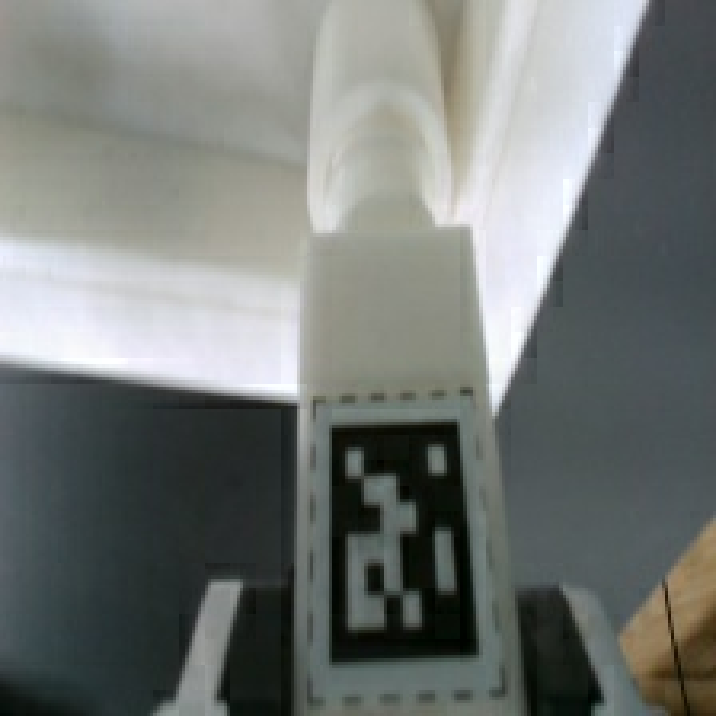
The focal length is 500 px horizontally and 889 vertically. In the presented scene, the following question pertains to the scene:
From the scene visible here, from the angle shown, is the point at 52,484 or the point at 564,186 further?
the point at 52,484

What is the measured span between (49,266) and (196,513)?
0.121 meters

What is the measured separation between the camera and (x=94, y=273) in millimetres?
126

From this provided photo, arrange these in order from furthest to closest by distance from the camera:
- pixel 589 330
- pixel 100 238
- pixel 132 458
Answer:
pixel 132 458 > pixel 589 330 > pixel 100 238

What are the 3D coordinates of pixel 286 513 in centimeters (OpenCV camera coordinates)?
(-3.6, 4.2, 23.5)

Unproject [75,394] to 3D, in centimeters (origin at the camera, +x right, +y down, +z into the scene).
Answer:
(-10.9, 0.9, 19.2)

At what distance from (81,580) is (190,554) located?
0.196ft

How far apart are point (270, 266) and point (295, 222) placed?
1.2cm

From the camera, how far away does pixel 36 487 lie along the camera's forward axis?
0.219 meters

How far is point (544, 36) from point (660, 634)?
8.226ft

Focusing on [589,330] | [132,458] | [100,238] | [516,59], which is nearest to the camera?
[516,59]

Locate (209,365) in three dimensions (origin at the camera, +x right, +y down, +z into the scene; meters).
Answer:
(-0.043, 0.002, 0.140)

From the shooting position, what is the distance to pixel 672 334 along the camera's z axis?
0.187 meters

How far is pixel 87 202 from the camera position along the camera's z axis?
126 millimetres

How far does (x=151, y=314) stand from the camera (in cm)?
13.2

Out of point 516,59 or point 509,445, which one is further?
point 509,445

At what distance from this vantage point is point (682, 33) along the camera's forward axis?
13.3cm

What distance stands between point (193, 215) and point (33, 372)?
0.098m

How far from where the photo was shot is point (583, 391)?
0.200 meters

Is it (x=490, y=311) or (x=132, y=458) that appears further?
(x=132, y=458)

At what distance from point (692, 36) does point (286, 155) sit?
11.1cm

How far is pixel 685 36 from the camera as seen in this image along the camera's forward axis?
13.4 centimetres

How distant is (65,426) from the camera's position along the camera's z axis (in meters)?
0.201
